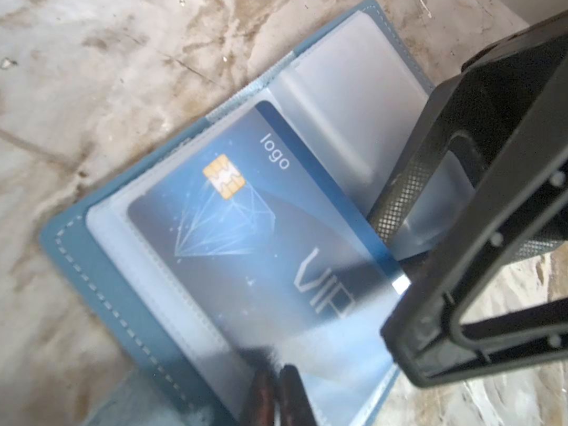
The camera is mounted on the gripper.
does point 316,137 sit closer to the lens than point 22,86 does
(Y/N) N.
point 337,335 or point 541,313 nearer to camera Point 541,313.
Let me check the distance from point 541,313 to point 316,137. 8.2 cm.
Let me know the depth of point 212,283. 9.7 cm.
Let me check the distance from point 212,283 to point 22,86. 7.7 cm.
